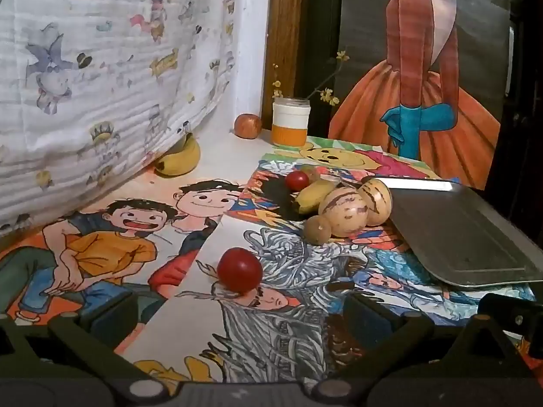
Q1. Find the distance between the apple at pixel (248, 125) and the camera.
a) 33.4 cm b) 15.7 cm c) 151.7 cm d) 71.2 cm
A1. d

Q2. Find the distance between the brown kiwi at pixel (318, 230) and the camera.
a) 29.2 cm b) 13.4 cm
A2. a

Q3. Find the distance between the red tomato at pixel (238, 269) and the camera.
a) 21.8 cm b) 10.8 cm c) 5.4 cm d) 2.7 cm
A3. a

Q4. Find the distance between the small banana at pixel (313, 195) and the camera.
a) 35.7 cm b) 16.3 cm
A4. a

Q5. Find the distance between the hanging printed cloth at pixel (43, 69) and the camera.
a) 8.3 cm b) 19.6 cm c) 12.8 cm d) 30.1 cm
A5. b

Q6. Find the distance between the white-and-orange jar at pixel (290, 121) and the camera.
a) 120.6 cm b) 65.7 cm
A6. b

